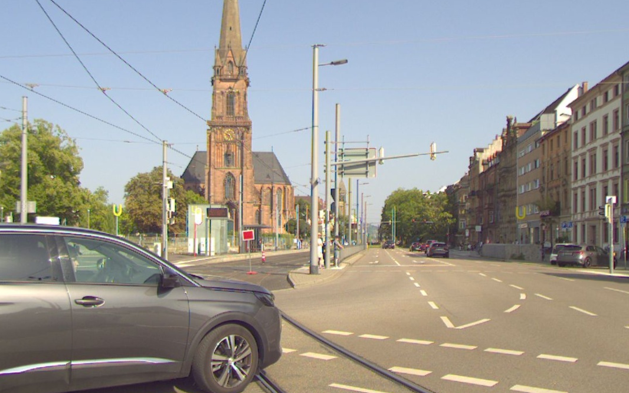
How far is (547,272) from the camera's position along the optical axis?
1934 cm

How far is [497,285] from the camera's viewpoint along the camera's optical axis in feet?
48.5

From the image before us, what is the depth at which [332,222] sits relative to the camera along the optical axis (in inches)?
1340

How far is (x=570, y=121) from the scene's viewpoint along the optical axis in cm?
7032

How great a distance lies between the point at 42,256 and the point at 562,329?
6779mm

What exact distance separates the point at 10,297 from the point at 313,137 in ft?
66.7

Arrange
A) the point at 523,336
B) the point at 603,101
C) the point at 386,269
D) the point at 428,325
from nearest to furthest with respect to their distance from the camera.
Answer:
the point at 523,336 < the point at 428,325 < the point at 386,269 < the point at 603,101

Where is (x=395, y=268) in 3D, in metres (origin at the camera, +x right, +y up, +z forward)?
(2.93, -2.56, 21.72)

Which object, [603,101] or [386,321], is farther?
[603,101]

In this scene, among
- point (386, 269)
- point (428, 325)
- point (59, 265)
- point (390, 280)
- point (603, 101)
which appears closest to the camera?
point (59, 265)

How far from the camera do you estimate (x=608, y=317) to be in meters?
9.48

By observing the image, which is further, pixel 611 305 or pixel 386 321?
pixel 611 305

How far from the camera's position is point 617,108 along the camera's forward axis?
57.0 meters

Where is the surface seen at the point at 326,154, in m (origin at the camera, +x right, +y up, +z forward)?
(0.59, 2.09, 31.04)

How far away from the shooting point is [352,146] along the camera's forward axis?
31387 mm

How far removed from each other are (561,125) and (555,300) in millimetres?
67508

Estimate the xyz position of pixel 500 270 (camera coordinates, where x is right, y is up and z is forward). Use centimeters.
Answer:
(622, -242, 2004)

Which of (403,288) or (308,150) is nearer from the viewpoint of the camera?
(403,288)

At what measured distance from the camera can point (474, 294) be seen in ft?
42.4

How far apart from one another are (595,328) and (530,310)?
172 centimetres

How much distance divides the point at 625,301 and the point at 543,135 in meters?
73.7

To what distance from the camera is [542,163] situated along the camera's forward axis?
80.7m

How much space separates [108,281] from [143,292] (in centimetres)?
32
